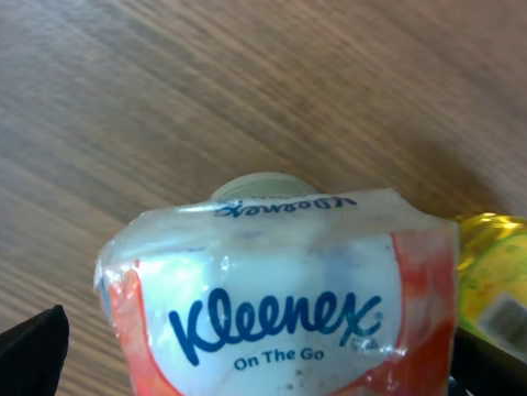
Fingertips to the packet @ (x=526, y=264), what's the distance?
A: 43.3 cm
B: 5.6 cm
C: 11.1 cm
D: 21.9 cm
C: 11.1 cm
